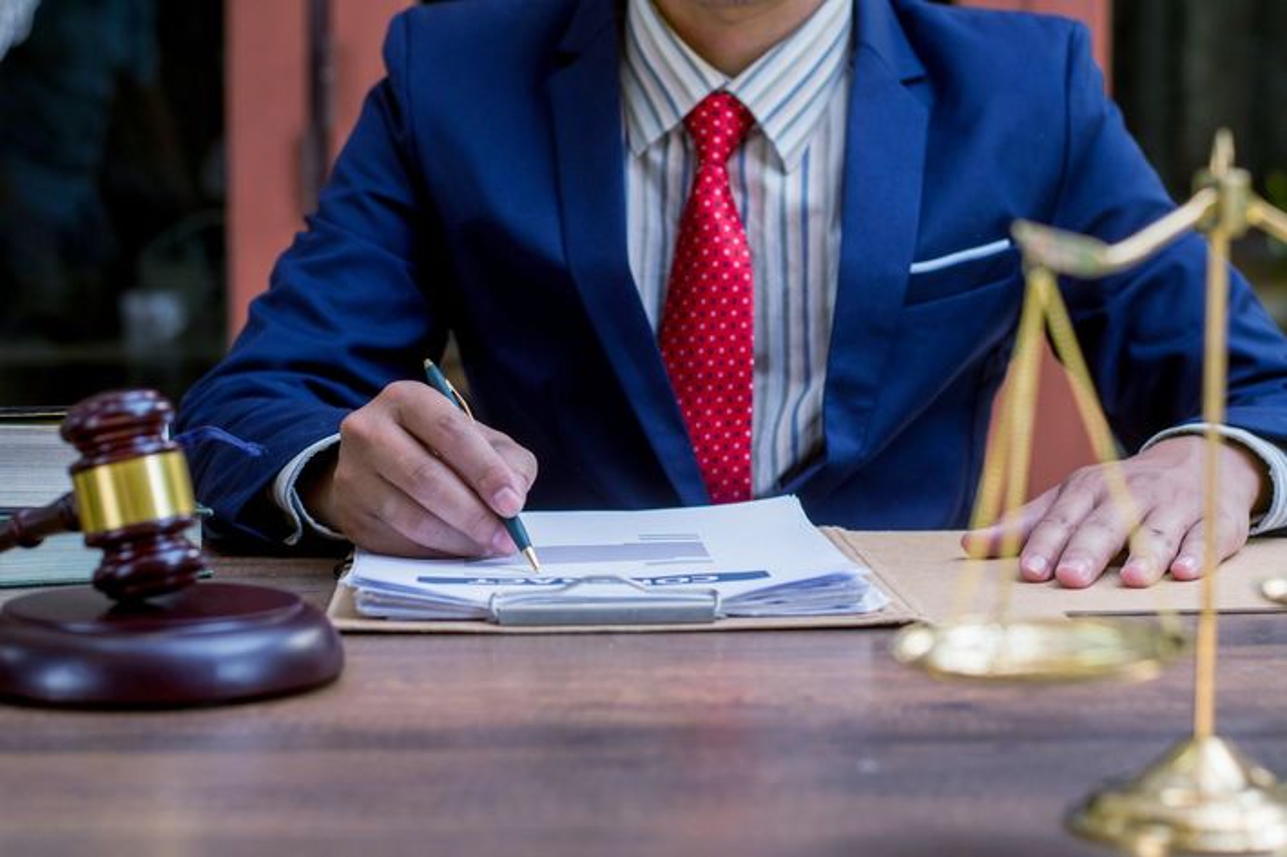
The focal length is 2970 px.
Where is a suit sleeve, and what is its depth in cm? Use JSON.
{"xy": [329, 317], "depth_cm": 161.9}
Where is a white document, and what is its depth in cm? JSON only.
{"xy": [644, 557], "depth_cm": 131.9}
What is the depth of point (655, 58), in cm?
167.7
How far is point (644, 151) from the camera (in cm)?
166.6
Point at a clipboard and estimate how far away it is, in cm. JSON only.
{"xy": [609, 609], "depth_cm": 122.3}
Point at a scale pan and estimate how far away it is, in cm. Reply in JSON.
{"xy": [1039, 651], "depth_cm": 94.1}
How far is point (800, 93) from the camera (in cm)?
165.9
